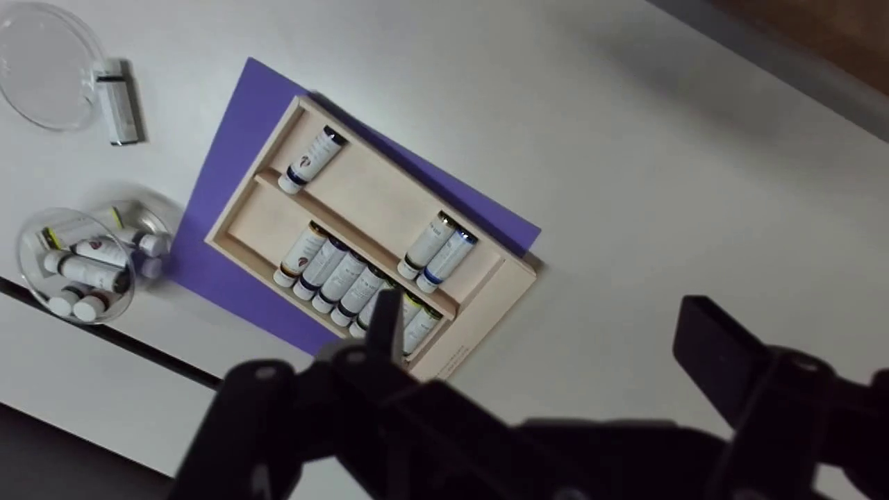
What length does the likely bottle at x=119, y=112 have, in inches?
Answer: roughly 3.1 in
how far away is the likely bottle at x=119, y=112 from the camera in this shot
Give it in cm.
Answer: roughly 49.6 cm
